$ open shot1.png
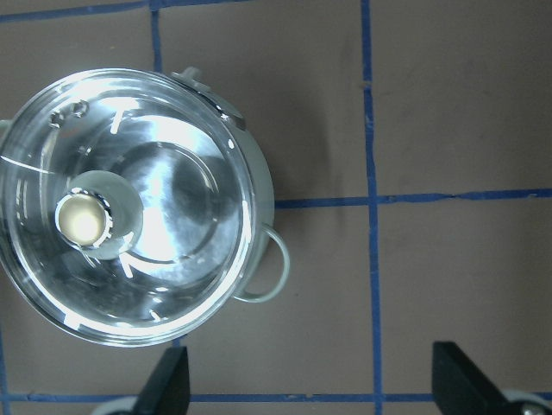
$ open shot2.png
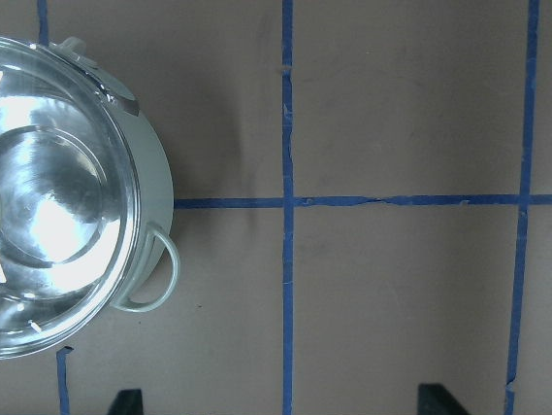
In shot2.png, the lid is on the left.
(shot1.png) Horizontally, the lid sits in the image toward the left.
